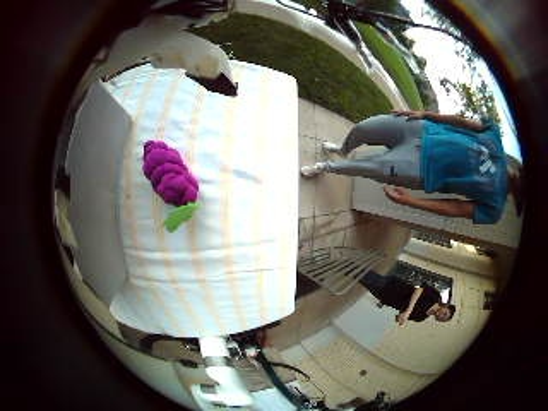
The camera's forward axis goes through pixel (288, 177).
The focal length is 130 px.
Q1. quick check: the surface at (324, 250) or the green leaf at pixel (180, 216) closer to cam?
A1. green leaf at pixel (180, 216)

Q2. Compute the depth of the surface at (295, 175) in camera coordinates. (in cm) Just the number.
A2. 29.0

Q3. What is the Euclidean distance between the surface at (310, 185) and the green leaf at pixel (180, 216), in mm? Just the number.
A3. 1193

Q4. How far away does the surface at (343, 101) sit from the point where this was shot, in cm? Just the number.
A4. 139.0

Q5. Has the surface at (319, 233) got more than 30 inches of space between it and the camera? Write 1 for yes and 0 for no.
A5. 1

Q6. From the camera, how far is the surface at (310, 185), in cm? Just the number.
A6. 127.0

